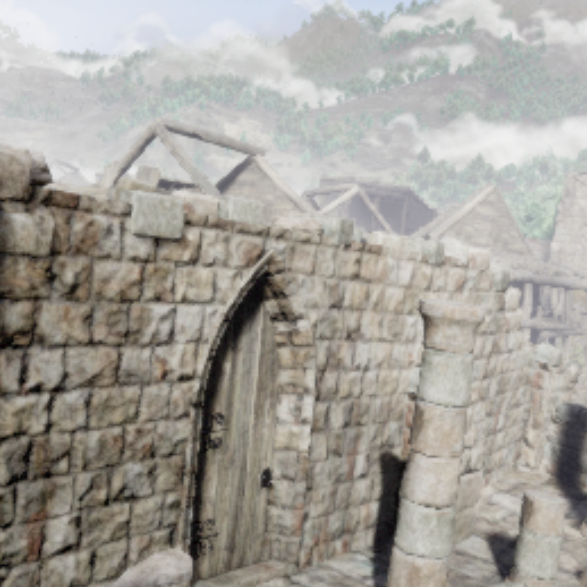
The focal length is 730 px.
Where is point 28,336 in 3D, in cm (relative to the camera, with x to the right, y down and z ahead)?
(-232, 40, 627)

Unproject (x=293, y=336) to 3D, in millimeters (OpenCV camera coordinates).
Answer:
(-9, 580, 9194)

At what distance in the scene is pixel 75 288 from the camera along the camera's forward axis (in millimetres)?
6559

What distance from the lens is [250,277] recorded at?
8284mm

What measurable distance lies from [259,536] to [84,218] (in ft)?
16.6

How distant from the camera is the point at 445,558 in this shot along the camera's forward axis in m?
7.07

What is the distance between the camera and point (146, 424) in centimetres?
743

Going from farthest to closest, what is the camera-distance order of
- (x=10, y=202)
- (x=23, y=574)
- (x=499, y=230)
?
(x=499, y=230), (x=23, y=574), (x=10, y=202)

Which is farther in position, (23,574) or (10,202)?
(23,574)

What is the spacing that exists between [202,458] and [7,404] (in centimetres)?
288

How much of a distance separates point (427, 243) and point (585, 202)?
135 ft

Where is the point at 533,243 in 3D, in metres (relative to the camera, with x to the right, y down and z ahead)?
(16.93, -3.32, 51.84)

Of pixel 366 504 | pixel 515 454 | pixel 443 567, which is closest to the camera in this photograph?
pixel 443 567

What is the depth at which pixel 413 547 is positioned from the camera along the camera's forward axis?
7.00m

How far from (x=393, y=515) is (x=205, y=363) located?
5337 mm

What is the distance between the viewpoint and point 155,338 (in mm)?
7346

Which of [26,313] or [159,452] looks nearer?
[26,313]

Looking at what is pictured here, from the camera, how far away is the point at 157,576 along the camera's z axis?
14.9 ft

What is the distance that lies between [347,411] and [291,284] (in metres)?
2.34

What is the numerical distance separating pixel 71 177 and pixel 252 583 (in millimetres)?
70859

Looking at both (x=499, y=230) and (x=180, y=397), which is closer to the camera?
(x=180, y=397)

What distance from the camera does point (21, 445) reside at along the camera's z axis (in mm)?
6380

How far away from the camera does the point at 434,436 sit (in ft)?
22.7
